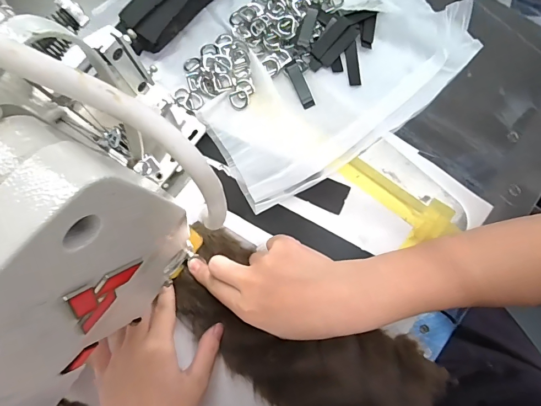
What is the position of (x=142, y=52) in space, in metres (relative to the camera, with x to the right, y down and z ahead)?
(-0.132, -0.156, 0.390)

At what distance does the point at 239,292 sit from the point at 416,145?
0.743 feet

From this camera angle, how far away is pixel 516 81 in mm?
377

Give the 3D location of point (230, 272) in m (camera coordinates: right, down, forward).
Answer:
(-0.033, 0.057, 0.310)

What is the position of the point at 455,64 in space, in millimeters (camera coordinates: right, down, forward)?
(185, -138, 376)

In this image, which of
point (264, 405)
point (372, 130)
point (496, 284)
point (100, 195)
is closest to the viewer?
point (100, 195)

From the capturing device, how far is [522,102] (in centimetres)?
37.6

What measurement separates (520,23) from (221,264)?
38.9 centimetres

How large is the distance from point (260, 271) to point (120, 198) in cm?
18.3

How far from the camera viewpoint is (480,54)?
0.385m

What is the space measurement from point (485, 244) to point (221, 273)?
21.6cm

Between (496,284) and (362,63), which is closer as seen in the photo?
(496,284)

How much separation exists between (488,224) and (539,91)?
0.148m

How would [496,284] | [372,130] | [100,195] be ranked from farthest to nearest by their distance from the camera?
[372,130], [496,284], [100,195]

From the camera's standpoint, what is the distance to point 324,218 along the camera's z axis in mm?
363

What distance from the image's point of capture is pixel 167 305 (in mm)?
323

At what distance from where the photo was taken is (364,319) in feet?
0.897

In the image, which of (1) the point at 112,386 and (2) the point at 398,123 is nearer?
(1) the point at 112,386

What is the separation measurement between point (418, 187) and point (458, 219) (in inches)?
1.83

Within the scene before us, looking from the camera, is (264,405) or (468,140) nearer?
(264,405)

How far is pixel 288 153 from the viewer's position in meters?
0.361

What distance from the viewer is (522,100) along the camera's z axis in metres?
0.376

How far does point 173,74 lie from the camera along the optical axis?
15.21 inches
